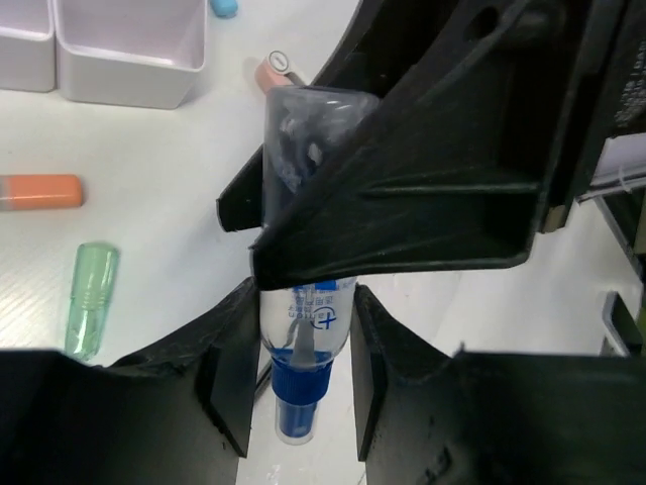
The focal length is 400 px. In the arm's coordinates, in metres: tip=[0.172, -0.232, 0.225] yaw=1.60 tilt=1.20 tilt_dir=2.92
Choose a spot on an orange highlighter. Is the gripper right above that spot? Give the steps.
Orange highlighter: pixel (23, 192)
Where the gripper would land: (307, 290)
Offset right in the picture ~ -0.113 m
Offset up in the picture ~ 0.078 m
Picture right, in the arm's axes = (cos(yaw), sin(yaw)) = (cos(1.60), sin(1.60)) = (-0.029, 1.000)
Picture up, in the arm's axes = (-sin(yaw), cos(yaw)) = (-1.000, -0.029)
Move = offset right * picture right + offset up * picture up = -0.113 * (-0.029, 1.000) + 0.078 * (-1.000, -0.029) = (-0.075, -0.115) m
New position = tip + move = (0.172, -0.232) + (-0.075, -0.115) = (0.097, -0.347) m
Length of the move = sqrt((-0.075)**2 + (-0.115)**2) = 0.137 m
Lined up (within 0.02 m)? 0.137 >= 0.02, so no
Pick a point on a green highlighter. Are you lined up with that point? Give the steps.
Green highlighter: pixel (97, 258)
Where the gripper would land: (307, 290)
Offset right in the picture ~ -0.064 m
Offset up in the picture ~ 0.040 m
Picture right, in the arm's axes = (cos(yaw), sin(yaw)) = (cos(1.60), sin(1.60)) = (-0.029, 1.000)
Picture up, in the arm's axes = (-sin(yaw), cos(yaw)) = (-1.000, -0.029)
Move = offset right * picture right + offset up * picture up = -0.064 * (-0.029, 1.000) + 0.040 * (-1.000, -0.029) = (-0.038, -0.065) m
New position = tip + move = (0.172, -0.232) + (-0.038, -0.065) = (0.134, -0.297) m
Length of the move = sqrt((-0.038)**2 + (-0.065)**2) = 0.075 m
Lined up (within 0.02 m)? 0.075 >= 0.02, so no
